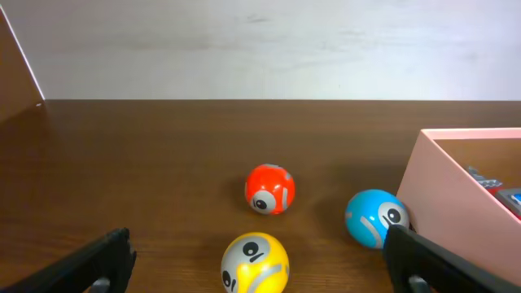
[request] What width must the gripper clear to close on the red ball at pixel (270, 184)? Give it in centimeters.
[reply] 5.5
